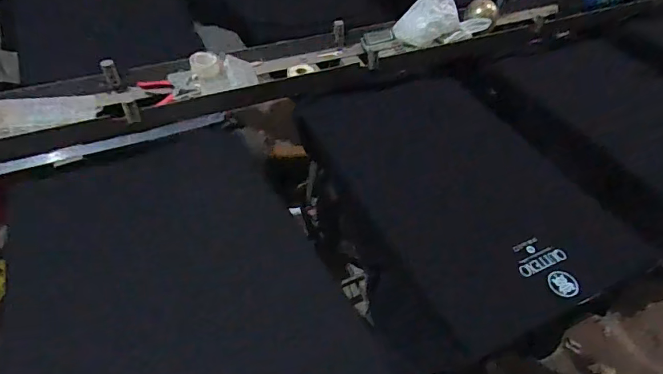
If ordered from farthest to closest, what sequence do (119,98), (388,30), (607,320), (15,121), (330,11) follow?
(607,320)
(330,11)
(388,30)
(119,98)
(15,121)

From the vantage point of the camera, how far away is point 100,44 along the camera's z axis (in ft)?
4.232

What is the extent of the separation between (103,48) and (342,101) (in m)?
0.723

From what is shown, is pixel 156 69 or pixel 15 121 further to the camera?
pixel 156 69

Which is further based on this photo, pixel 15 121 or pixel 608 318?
pixel 608 318

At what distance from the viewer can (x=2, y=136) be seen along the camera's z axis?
885 millimetres

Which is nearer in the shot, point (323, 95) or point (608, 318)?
point (323, 95)

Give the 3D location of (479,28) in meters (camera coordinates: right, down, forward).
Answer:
(0.403, -0.426, 1.189)

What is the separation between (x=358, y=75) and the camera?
108.7 cm

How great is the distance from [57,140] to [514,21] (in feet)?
4.106

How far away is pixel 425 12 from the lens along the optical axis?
1.144 metres

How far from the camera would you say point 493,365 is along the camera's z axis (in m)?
1.461

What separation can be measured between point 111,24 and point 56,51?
180mm

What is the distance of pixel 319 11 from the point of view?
1335 millimetres

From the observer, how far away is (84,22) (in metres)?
1.298

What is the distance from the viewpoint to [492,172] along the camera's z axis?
960mm

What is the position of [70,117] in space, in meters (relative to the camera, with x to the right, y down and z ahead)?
(-0.532, -0.140, 0.944)

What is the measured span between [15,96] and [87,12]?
18.50 inches

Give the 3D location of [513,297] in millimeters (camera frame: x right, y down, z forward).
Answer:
(606, 366, 1412)

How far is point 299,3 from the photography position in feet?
4.439

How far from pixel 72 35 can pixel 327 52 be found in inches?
27.69

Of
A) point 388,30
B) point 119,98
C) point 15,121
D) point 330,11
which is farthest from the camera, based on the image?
point 330,11

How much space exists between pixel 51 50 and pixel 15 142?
43.7 centimetres
